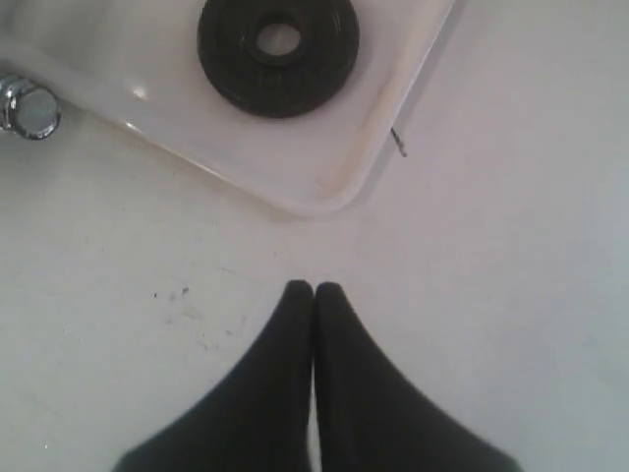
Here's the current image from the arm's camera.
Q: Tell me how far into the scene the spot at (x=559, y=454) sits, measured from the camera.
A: About 237 mm.
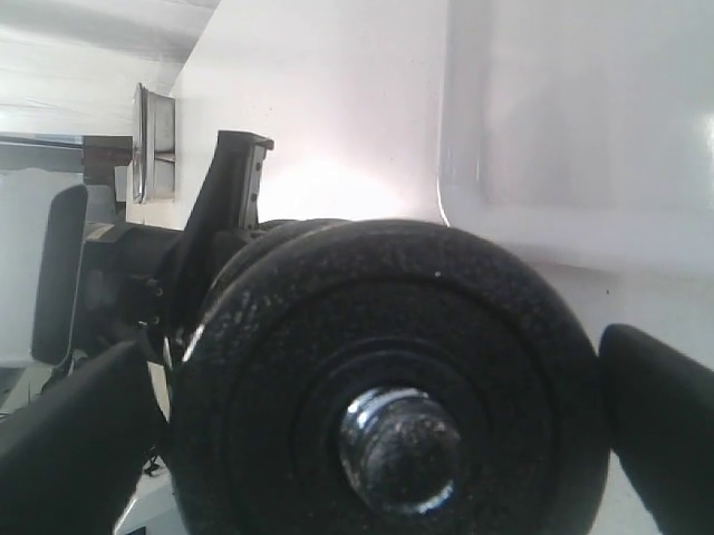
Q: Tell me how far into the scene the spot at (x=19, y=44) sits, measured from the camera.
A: About 1219 mm.
